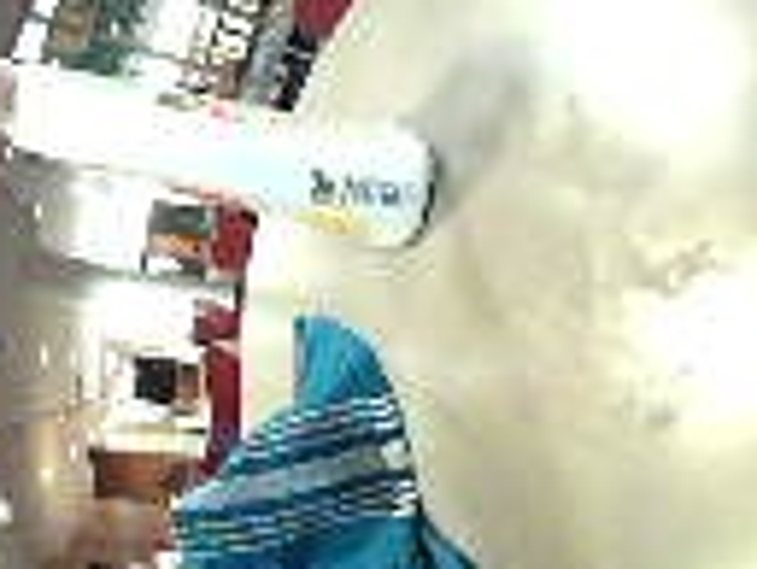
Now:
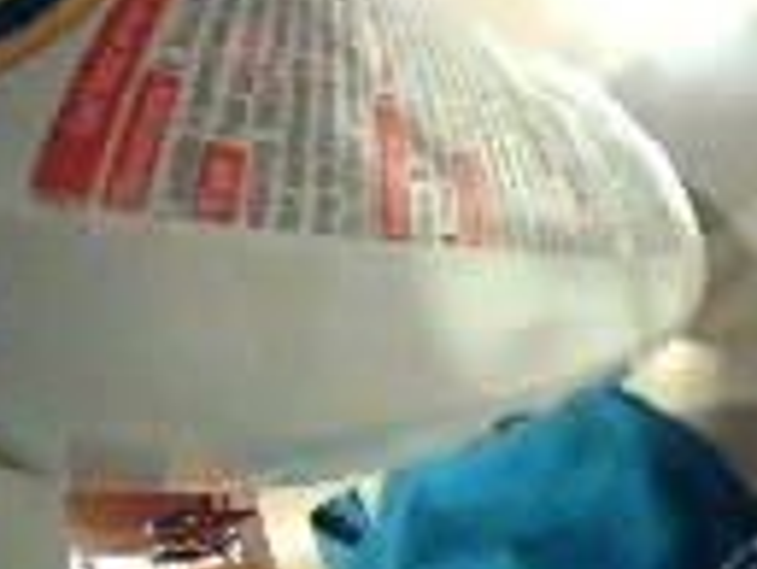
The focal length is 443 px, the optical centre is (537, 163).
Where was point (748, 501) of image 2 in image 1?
[381, 382]
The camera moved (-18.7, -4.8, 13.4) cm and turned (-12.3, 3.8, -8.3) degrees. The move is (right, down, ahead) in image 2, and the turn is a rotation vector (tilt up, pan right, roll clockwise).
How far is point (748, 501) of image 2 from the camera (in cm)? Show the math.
Match in image 1: (381, 382)
Lens distortion: too large to triangulate
Depth by eye ≈ 11.1 cm
